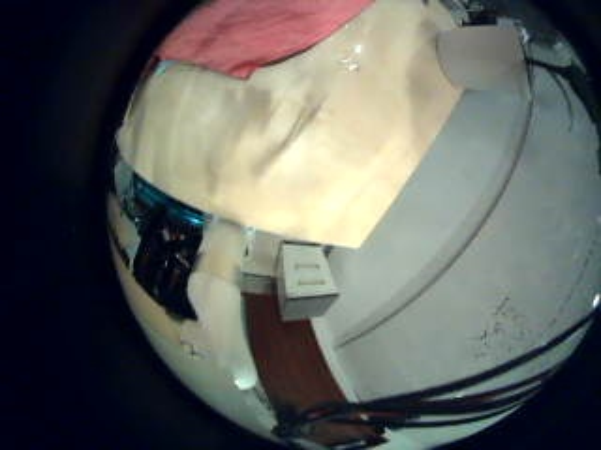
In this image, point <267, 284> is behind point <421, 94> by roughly 942 millimetres.
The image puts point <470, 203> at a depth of 562 millimetres.
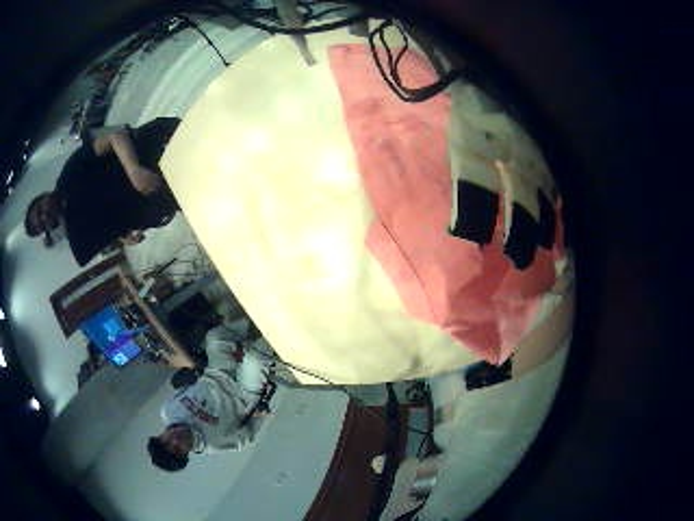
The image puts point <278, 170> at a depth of 208 millimetres.
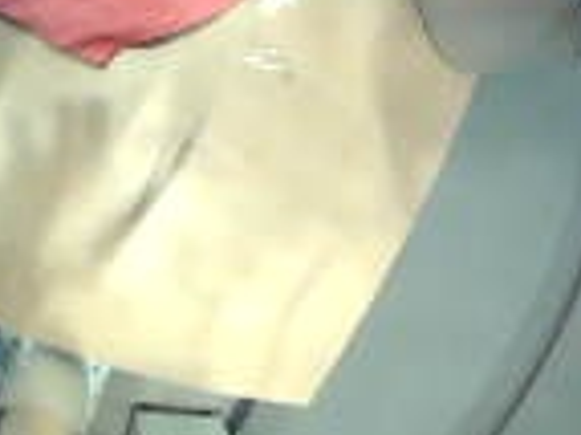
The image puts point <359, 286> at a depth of 393 millimetres.
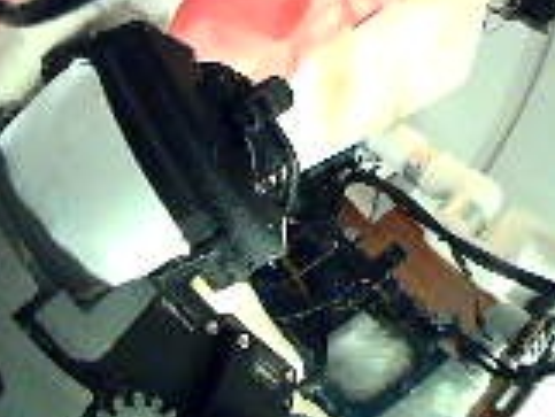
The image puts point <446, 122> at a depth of 1171 millimetres.
